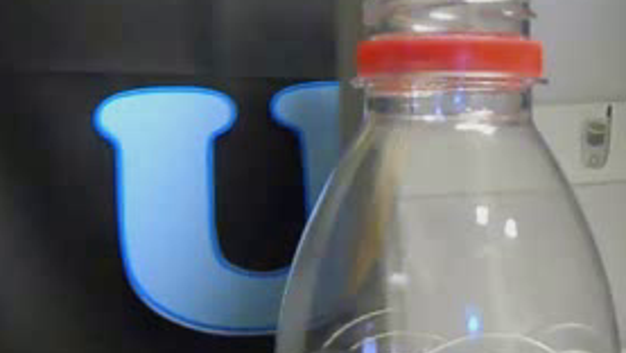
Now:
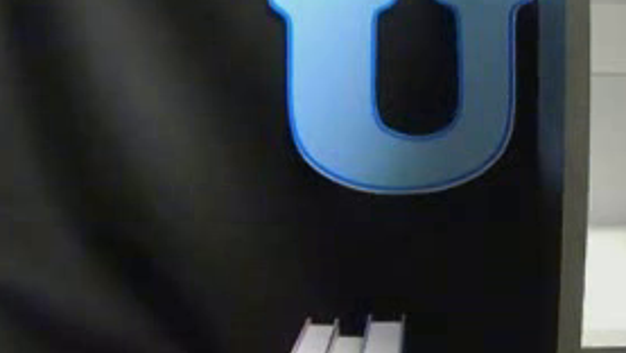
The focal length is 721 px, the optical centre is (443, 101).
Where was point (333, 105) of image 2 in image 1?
[168, 238]
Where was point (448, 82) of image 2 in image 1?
[294, 213]
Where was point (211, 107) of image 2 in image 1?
[37, 237]
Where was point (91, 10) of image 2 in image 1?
out of view
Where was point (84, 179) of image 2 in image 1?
out of view
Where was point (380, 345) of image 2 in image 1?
out of view
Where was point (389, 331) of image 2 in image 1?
out of view
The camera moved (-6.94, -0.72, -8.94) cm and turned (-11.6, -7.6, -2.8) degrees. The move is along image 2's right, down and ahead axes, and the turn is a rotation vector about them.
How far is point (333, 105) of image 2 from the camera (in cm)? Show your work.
Match in image 1: (168, 238)
Lens distortion: too large to triangulate
Depth by eye: about 85.6 cm
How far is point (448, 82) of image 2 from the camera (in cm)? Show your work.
Match in image 1: (294, 213)
Lens distortion: too large to triangulate
Depth by eye: about 86.4 cm
